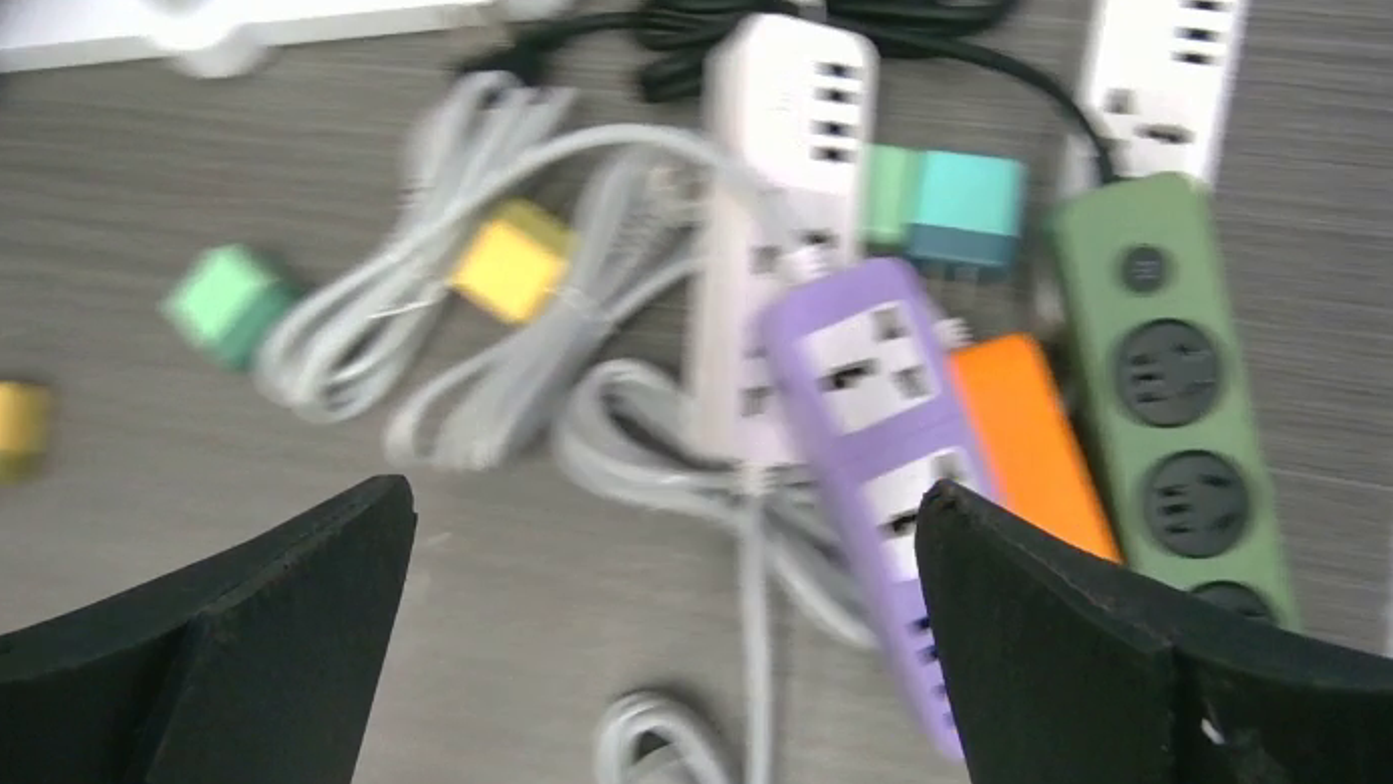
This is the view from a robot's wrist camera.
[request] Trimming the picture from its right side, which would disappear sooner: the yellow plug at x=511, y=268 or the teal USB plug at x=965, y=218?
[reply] the teal USB plug
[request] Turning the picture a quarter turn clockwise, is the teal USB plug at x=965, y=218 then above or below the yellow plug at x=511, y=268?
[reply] below
